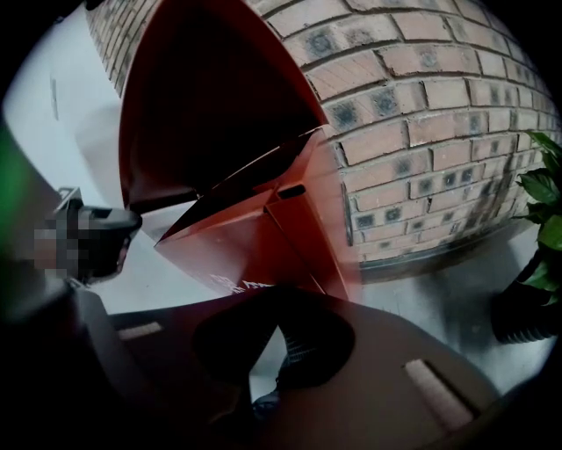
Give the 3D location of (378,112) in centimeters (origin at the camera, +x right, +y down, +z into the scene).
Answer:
(15.6, -17.3, 15.0)

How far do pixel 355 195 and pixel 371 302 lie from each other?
1.401ft

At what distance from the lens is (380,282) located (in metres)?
0.425

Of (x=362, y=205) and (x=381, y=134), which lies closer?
(x=381, y=134)

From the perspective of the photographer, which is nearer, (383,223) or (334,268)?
(334,268)

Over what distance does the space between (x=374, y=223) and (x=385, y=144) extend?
0.190 meters

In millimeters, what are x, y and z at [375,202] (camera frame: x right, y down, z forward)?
(210, -40, 259)

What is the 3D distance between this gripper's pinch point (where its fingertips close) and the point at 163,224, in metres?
0.374

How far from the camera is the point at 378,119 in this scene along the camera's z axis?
156mm

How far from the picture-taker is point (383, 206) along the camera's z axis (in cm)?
25.9

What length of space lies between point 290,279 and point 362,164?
0.242m

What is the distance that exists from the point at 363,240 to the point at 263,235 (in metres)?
0.374

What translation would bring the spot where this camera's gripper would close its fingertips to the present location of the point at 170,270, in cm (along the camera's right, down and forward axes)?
(-31.1, 9.1, 19.8)

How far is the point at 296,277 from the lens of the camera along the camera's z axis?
0.092 metres

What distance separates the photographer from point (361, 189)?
25.0cm

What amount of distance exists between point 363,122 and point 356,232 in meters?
0.260

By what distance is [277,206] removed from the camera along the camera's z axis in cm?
4.4

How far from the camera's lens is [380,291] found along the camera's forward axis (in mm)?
408

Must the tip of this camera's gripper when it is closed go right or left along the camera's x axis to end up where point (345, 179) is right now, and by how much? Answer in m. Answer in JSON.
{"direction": "right", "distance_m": 0.137}

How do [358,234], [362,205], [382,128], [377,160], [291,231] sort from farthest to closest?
[358,234], [362,205], [377,160], [382,128], [291,231]

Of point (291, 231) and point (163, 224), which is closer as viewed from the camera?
point (291, 231)

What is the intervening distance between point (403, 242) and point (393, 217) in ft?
0.399

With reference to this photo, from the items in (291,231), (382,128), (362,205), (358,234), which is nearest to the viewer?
(291,231)

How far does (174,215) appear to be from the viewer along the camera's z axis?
1.074 feet

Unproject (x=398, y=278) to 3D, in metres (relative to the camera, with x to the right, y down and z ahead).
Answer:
(0.456, 0.225, 0.394)

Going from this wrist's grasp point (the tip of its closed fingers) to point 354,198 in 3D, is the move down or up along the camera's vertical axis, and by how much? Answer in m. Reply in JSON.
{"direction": "up", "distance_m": 0.102}

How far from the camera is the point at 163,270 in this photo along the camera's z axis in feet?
0.951
